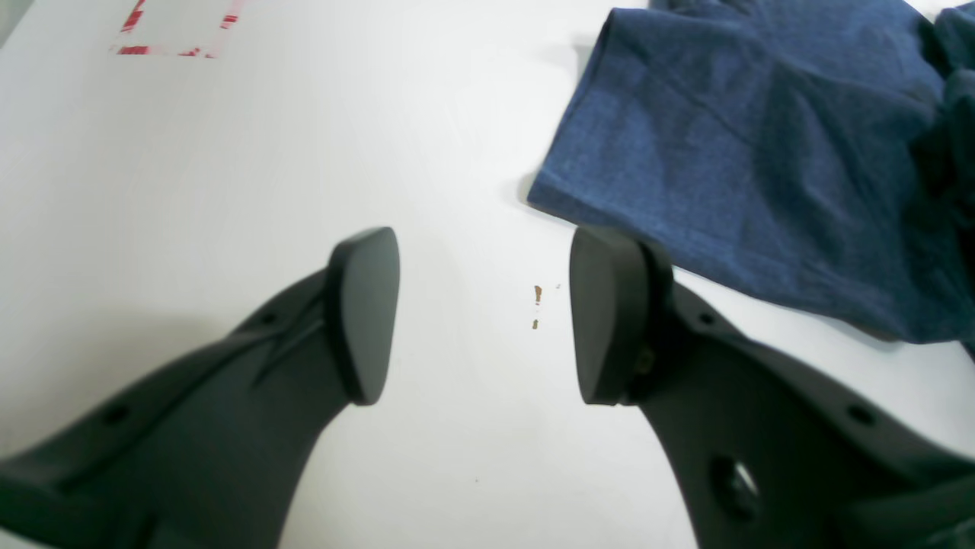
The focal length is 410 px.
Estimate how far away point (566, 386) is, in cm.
19.3
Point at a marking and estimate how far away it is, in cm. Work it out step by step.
Pixel: (178, 27)
Edge pixels: (119, 29), (232, 29)
Span in the image = 232 - 119 = 113 px
True span: about 8.5 cm
Depth = focal length * true span / span in the image = 410 * 8.5 / 113 = 30.8 cm
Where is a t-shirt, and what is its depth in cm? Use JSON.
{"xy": [762, 137], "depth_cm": 24.0}
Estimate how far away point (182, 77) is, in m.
0.28
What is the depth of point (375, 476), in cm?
18.1
